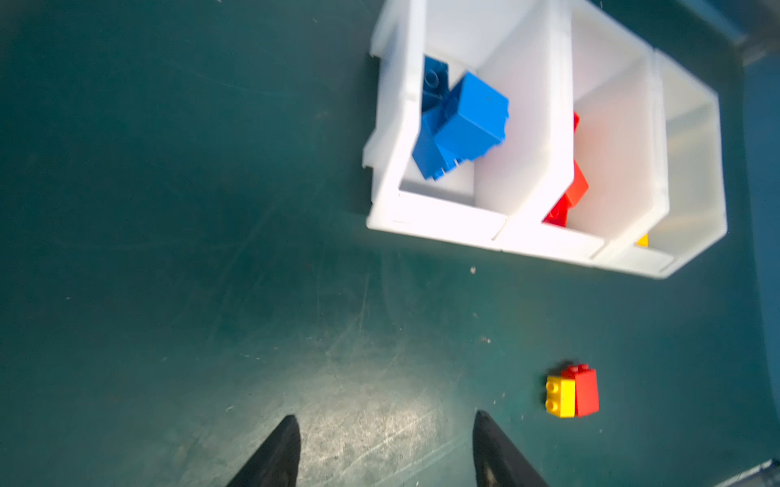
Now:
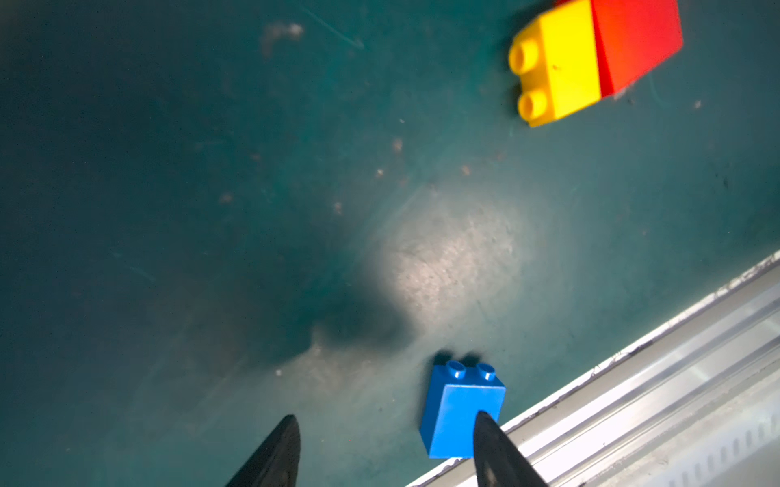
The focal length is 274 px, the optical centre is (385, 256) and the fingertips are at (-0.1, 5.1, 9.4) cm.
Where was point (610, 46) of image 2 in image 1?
[579, 399]
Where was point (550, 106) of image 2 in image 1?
[558, 410]
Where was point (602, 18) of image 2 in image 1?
[577, 388]
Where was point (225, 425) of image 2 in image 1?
out of view
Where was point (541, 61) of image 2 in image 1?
[558, 392]
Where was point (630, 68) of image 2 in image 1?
[583, 410]
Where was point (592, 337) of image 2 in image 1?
out of view
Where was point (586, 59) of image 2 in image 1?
[572, 399]
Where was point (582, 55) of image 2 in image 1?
[571, 397]
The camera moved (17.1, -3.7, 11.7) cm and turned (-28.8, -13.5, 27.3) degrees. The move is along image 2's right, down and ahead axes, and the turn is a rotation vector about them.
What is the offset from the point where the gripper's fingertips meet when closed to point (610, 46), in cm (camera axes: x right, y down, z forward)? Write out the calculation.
In image 1: (579, 399)
Lens distortion: small
Corrected for the turn = (579, 399) rotated by (28.8, 13.5, -27.3) degrees = (705, 131)
Parallax in x = 705 − 610 = 95 px
Pixels from centre = 705 − 385 = 320 px
Depth = (focal length × move right − pixels from centre × move ahead) ÷ parallax = (274 × 17.1 − 320 × 11.7) ÷ 95 = (4685.4 − 3744) ÷ 95 = 941.4 ÷ 95 = 9.9 cm
Right of the camera ≈ 8.1 cm
Down from the camera ≈ -7.1 cm
From the fingertips = (right, down, depth) − fingertips = (8.1, -7.1, 9.9) − (-0.1, 5.1, 9.4) = (8.2, -12.2, 0.5) cm
Between the fingers? no
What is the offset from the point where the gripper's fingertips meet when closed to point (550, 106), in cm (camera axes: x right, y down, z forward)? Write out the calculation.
In image 1: (558, 410)
Lens distortion: small
Corrected for the turn = (558, 410) rotated by (28.8, 13.5, -27.3) degrees = (675, 156)
Parallax in x = 675 − 550 = 125 px
Pixels from centre = 675 − 385 = 290 px
Depth = (focal length × move right − pixels from centre × move ahead) ÷ parallax = (274 × 17.1 − 290 × 11.7) ÷ 125 = (4685.4 − 3393) ÷ 125 = 1292.4 ÷ 125 = 10.3 cm
Right of the camera ≈ 6.2 cm
Down from the camera ≈ -5.3 cm
From the fingertips = (right, down, depth) − fingertips = (6.2, -5.3, 10.3) − (-0.1, 5.1, 9.4) = (6.3, -10.4, 0.9) cm
Between the fingers? no
